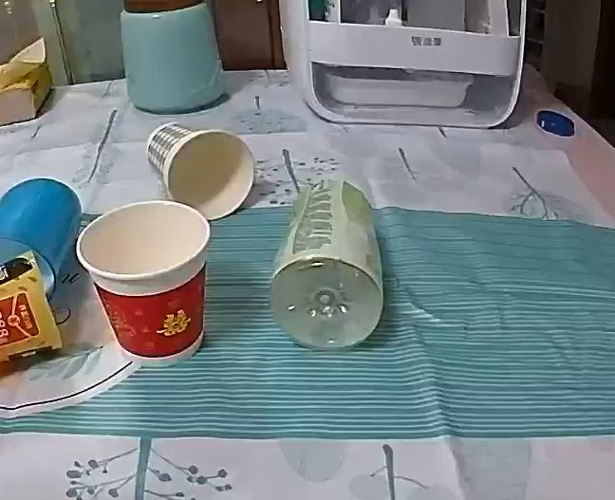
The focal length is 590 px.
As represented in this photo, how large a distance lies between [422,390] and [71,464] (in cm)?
19.5

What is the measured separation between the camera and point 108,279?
0.891 ft

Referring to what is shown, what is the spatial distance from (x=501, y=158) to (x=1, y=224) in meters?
0.466

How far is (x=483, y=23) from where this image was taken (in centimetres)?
57.1

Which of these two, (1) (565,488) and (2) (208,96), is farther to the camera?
(2) (208,96)

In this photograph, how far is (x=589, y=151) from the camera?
0.623m

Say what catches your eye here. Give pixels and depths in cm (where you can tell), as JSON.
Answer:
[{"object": "grey checked paper cup", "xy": [199, 167], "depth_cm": 43.6}, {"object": "blue plastic cup", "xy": [22, 229], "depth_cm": 33.3}, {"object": "red paper cup", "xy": [150, 283], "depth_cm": 27.3}, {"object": "clear green-labelled bottle", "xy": [325, 262]}]

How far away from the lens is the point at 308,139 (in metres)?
0.573

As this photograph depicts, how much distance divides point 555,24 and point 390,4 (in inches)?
102.95

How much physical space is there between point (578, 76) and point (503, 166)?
8.996 feet

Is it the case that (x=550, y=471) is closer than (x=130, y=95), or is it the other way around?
(x=550, y=471)

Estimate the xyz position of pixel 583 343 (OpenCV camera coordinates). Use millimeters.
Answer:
(189, 50, 360)

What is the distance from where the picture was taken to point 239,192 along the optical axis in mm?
458

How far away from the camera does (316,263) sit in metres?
0.307

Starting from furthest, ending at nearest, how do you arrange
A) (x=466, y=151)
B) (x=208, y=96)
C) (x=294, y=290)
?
(x=208, y=96)
(x=466, y=151)
(x=294, y=290)

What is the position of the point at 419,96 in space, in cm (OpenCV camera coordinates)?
(12.6, -16.7, 61.0)

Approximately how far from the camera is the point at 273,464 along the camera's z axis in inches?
10.65

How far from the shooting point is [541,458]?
285 mm
